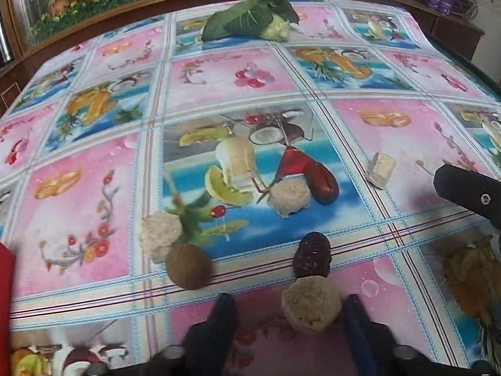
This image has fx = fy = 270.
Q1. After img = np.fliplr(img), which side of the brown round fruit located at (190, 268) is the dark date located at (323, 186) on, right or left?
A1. left

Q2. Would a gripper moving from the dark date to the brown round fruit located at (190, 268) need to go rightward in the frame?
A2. no

